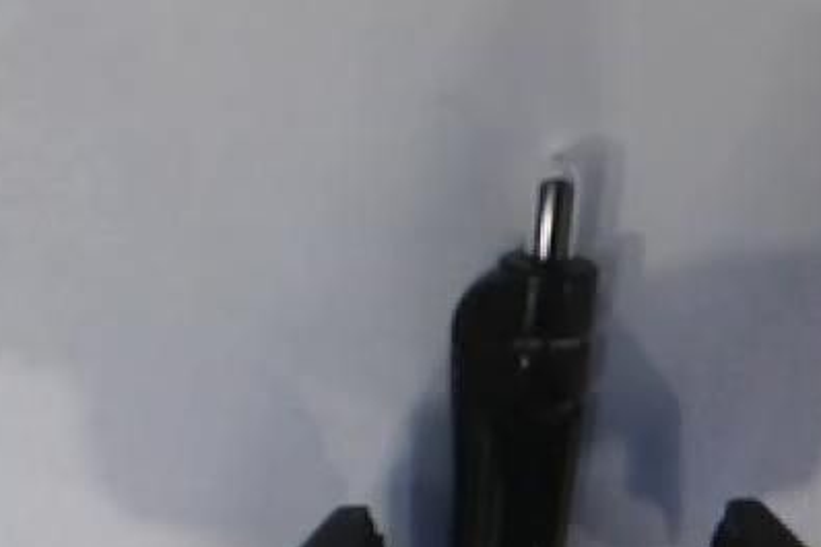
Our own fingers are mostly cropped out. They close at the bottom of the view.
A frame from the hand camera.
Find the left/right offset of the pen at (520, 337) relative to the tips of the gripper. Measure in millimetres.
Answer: left: 2 mm
